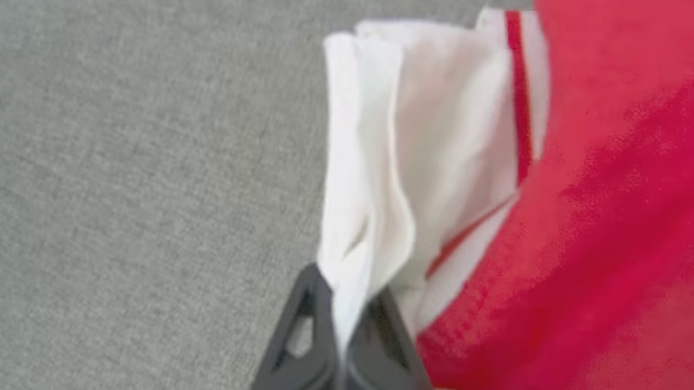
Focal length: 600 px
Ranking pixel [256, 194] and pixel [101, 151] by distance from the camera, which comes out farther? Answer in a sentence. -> As for pixel [256, 194] and pixel [101, 151], the farther away is pixel [101, 151].
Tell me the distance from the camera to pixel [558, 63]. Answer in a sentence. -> In this image, the depth of pixel [558, 63] is roughly 12.4 cm.
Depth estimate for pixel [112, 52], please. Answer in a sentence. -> The range from the camera to pixel [112, 52] is 19.6 cm.
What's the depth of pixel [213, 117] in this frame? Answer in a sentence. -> The range from the camera to pixel [213, 117] is 17.3 cm.
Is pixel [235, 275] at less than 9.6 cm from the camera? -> no
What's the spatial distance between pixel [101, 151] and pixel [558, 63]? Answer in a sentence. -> From pixel [101, 151] to pixel [558, 63] it is 13.6 cm.
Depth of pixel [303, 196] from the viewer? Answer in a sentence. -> From the look of it, pixel [303, 196] is 15.5 cm from the camera.
